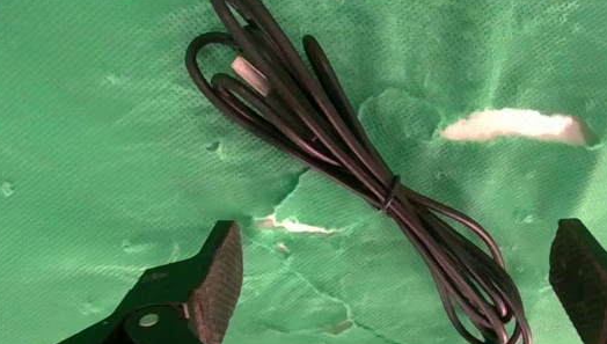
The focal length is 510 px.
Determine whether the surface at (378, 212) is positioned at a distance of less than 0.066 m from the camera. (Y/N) N
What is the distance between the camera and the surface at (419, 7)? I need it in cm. It's 13.4 cm away.
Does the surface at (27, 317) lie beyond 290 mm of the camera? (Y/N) N
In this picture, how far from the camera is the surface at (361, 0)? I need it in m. It's about 0.132 m away.
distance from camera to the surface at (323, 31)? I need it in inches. I'd say 5.3 in.
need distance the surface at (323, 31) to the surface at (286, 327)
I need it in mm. That's roughly 96 mm.
